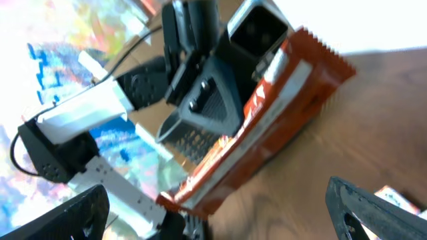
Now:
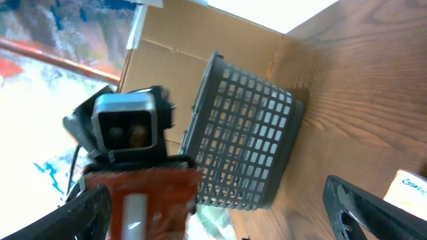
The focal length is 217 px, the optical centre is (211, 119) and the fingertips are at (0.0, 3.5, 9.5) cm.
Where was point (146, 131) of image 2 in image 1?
[268, 42]
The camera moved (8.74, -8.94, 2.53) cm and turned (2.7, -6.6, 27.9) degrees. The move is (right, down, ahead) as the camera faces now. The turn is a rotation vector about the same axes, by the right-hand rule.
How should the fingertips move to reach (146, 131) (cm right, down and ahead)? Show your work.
Same point in image 1: (268, 42)
Lens distortion: small
Corrected for the turn = (268, 42) rotated by (-2.7, 6.6, -27.9) degrees = (252, 27)
Disparity in x = 252 − 146 = 106 px
Pixels from centre = 252 − 211 = 41 px
Depth = (focal length × move right − pixels from centre × move ahead) / disparity = (217 × 8.74 − 41 × 2.53) / 106 = (1896.58 − 103.73) / 106 = 1792.85 / 106 = 16.9 cm
Right of the camera = (x − centre x) × depth / focal length = (146 − 211) × 16.9 / 217 = -5.1 cm
Down from the camera = (y − centre y) × depth / focal length = (131 − 119) × 16.9 / 217 = 0.9 cm
From the fingertips = (right, down, depth) − fingertips = (-5.1, 0.9, 16.9) − (0.0, 3.5, 9.5) = (-5.1, -2.6, 7.4) cm
Is that point where the fingertips would close? no
